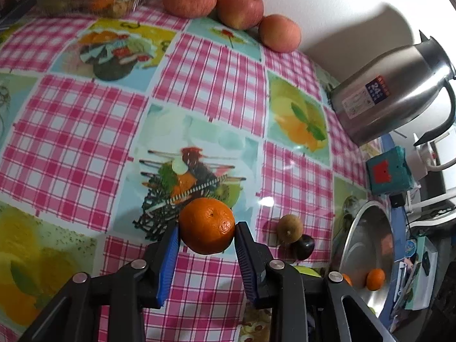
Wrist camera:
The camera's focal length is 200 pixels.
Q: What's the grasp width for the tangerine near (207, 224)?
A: ~3.5 centimetres
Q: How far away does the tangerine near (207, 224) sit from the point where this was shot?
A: ~11.5 centimetres
